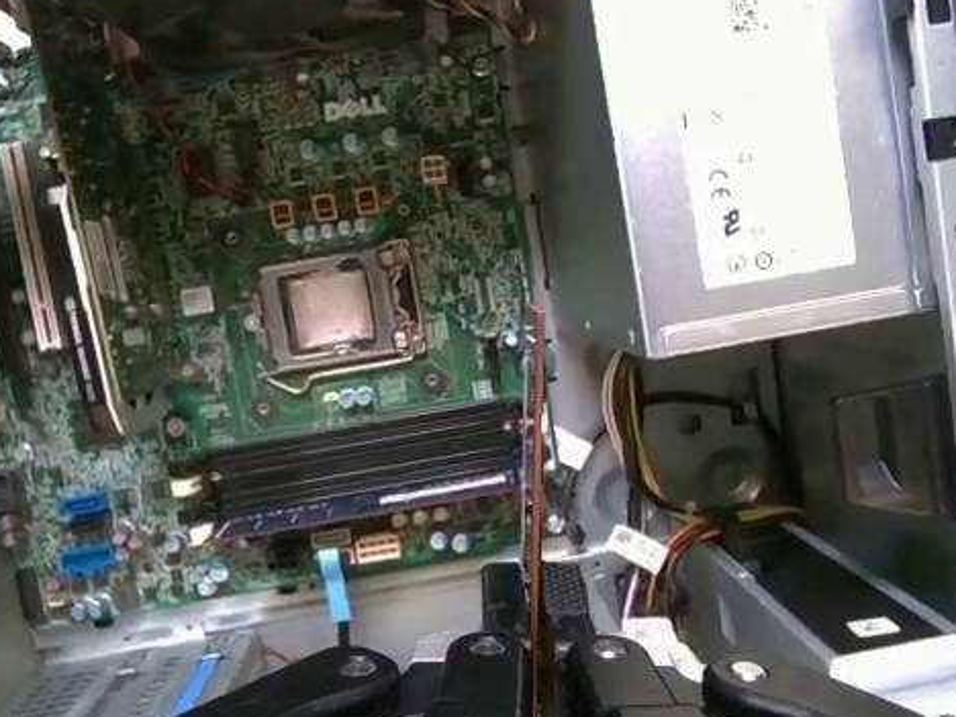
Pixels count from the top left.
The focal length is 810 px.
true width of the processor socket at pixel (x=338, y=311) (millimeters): 47
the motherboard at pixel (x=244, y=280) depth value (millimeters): 351
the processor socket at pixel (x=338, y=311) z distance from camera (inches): 13.7
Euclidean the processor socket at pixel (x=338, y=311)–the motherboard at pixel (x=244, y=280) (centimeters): 4.4
